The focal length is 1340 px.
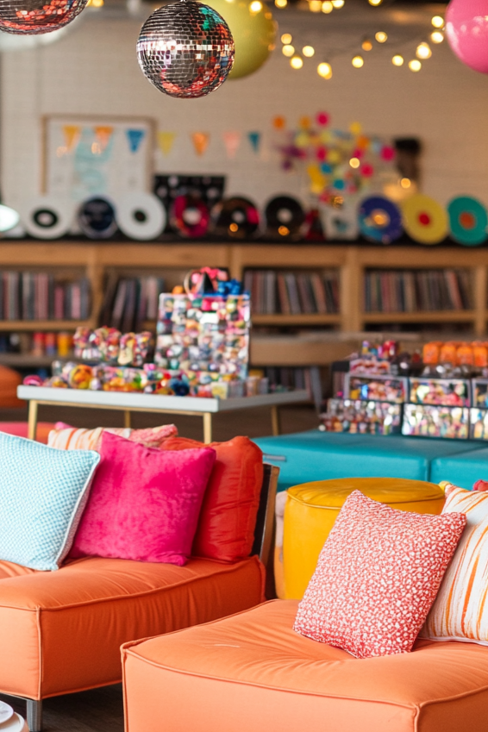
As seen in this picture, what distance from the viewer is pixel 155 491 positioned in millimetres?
4475

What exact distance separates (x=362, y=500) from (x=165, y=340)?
290 centimetres

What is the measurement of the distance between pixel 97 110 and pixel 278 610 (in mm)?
9321

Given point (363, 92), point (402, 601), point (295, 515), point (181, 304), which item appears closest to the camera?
point (402, 601)

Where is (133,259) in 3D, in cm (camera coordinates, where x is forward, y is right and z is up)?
(1161, -97, 93)

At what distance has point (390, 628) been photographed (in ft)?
11.5

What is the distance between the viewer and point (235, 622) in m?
3.80

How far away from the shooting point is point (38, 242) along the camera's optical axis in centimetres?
1124

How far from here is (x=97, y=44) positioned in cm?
1253

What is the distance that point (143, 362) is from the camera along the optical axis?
674 centimetres

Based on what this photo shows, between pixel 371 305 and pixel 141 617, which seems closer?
pixel 141 617

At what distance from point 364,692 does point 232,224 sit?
955 cm

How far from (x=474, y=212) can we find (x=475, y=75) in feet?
5.39

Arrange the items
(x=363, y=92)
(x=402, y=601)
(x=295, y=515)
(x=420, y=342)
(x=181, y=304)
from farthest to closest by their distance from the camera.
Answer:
(x=363, y=92), (x=420, y=342), (x=181, y=304), (x=295, y=515), (x=402, y=601)

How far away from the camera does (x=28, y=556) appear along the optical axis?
14.4ft

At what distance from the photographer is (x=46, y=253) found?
1132 cm

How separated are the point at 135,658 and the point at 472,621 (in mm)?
891

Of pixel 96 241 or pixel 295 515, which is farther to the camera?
pixel 96 241

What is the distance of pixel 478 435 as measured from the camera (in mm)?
6230

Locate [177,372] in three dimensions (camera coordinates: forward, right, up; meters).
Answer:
(6.51, -0.33, -0.03)

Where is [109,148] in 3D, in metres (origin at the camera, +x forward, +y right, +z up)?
(12.62, -1.28, 2.07)

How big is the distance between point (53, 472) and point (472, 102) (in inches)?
399

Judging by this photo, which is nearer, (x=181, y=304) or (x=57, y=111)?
(x=181, y=304)
